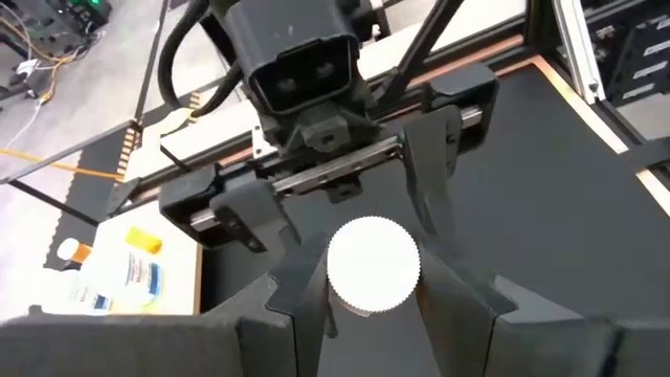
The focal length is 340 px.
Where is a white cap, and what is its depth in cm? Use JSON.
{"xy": [373, 250], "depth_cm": 9.1}
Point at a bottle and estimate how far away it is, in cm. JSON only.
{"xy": [66, 296], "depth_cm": 39.7}
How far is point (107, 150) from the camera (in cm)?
236.2
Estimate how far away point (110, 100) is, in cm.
275.6
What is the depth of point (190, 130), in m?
0.653
